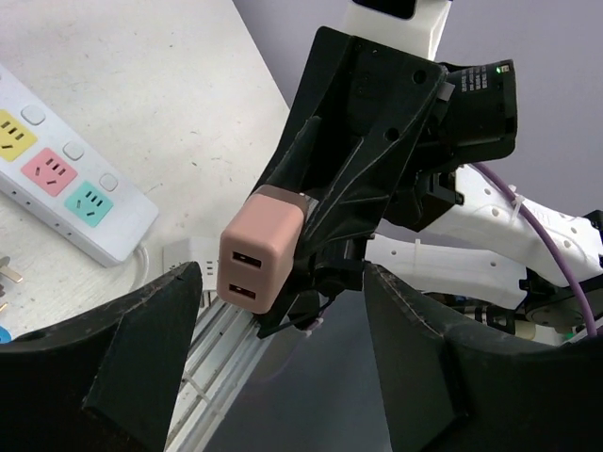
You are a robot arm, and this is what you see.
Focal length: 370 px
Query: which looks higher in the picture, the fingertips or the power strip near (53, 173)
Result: the power strip near (53, 173)
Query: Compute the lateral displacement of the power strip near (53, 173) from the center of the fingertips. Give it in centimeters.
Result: 21.2 cm left
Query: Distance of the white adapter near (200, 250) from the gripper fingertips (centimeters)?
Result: 27.1 cm
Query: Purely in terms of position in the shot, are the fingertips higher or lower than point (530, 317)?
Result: higher
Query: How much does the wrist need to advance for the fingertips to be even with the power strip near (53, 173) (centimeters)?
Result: 16.4 cm
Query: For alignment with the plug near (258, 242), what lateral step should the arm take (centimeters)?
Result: 0.9 cm left
